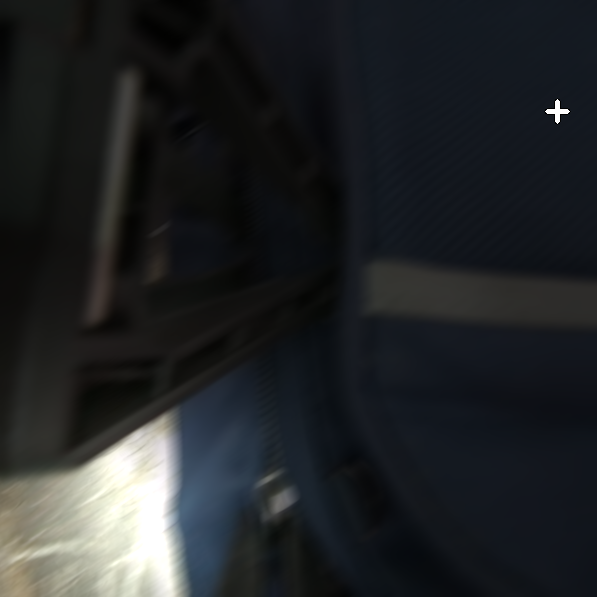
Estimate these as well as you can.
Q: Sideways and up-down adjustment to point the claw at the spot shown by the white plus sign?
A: Move 64 mm right and 80 mm up to align with the spot shown by the white plus sign.
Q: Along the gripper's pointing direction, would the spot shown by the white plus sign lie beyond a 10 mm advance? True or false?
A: True.
